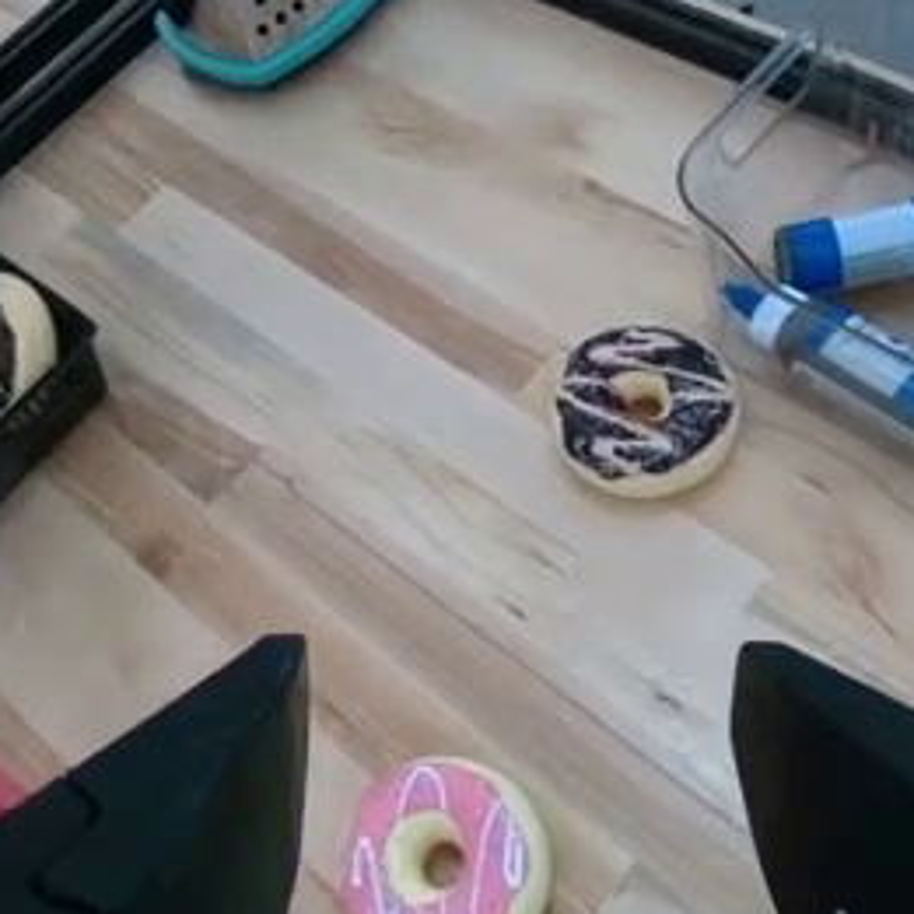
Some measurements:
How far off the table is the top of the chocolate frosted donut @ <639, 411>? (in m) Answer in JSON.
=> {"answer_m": 0.030}
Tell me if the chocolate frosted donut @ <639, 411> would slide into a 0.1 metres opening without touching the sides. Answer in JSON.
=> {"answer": true}
